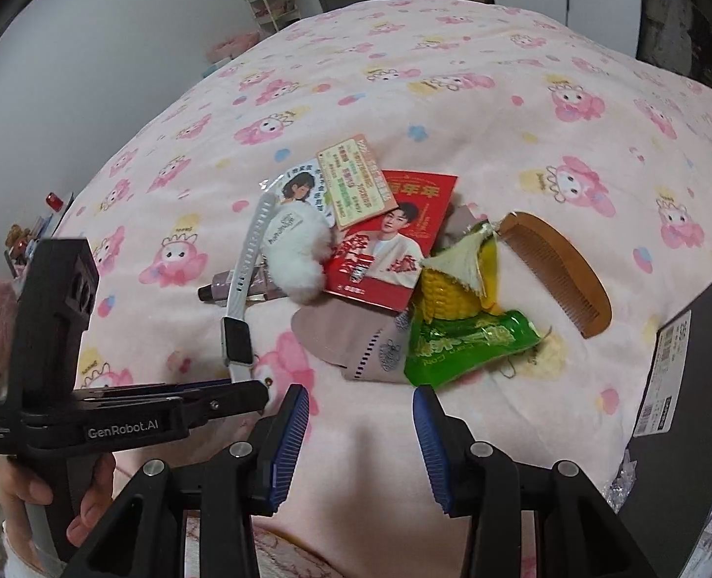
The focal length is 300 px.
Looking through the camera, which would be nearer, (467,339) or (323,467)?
(323,467)

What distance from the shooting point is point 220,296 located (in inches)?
9.42

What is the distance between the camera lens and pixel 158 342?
0.770 ft

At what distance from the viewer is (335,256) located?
9.25 inches

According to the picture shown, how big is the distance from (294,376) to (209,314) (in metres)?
0.107

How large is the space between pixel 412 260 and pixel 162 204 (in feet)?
1.091

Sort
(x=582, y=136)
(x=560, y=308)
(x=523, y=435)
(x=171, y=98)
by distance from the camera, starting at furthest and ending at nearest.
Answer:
(x=171, y=98)
(x=582, y=136)
(x=560, y=308)
(x=523, y=435)

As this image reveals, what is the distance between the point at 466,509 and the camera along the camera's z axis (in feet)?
0.192

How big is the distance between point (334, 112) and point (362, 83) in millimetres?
114

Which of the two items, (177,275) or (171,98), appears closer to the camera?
(177,275)

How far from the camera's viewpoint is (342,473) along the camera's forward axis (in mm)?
153

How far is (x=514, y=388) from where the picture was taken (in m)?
0.162

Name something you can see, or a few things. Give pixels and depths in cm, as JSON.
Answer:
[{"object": "white fluffy pouch", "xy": [298, 267], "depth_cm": 21.1}, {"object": "pink mask", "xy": [355, 346], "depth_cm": 19.3}, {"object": "white-strapped smartwatch", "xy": [238, 339], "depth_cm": 20.7}, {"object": "pink cartoon-print blanket", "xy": [463, 100], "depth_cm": 26.5}, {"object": "red booklet", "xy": [389, 253], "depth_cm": 21.9}, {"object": "mauve tube", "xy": [227, 285], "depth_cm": 24.0}]

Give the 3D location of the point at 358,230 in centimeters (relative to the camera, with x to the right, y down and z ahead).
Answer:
(0.2, -4.8, 24.2)

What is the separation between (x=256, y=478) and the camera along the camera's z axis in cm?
6.4

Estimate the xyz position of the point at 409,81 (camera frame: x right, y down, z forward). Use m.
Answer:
(0.062, -0.250, 0.294)

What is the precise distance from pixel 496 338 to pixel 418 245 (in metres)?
0.085

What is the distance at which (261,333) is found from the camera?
22.2 centimetres
